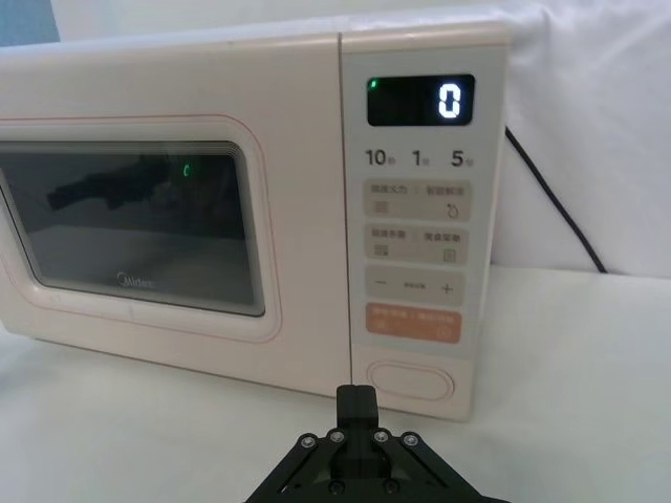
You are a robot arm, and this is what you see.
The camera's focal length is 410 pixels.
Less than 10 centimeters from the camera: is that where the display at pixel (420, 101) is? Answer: No
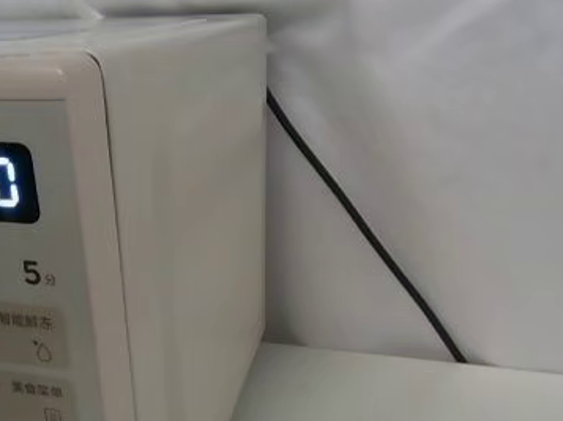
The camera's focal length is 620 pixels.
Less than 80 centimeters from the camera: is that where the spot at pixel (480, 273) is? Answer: Yes
